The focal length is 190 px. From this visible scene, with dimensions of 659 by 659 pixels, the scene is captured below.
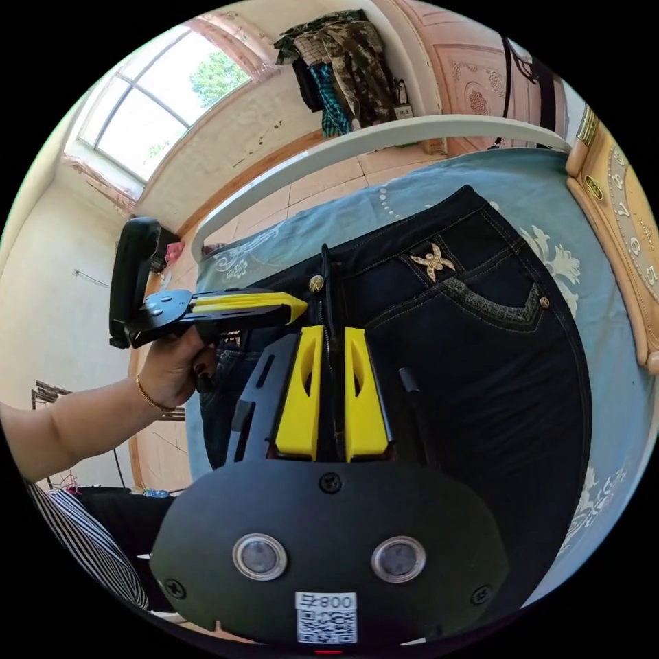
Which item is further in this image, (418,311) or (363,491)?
(418,311)

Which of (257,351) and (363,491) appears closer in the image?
(363,491)

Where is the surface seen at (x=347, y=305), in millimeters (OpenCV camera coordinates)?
(13, -26, 156)

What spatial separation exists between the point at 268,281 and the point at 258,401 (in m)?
0.155

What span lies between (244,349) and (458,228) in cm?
23.4

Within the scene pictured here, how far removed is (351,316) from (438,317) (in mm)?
67

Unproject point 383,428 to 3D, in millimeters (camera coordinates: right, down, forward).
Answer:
(19, 34, 66)

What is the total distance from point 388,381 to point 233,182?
2.390 metres

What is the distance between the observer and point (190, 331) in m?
0.128

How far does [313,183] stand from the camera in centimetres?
108.2

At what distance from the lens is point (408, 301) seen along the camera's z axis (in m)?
0.139

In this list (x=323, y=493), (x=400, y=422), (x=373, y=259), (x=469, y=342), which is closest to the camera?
(x=323, y=493)

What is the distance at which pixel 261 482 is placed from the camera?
0.044 meters

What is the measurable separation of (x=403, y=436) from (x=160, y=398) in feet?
0.651

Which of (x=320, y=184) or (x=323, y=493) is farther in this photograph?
(x=320, y=184)

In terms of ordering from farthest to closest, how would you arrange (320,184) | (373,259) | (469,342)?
1. (320,184)
2. (373,259)
3. (469,342)

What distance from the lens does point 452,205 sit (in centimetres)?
13.3

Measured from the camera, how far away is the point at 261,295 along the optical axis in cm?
15.3

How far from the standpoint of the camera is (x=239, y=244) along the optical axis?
249mm

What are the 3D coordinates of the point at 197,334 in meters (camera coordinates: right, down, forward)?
(-0.103, -0.002, 0.130)

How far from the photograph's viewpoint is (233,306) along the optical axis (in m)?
0.141

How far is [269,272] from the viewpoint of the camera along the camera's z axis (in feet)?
0.665
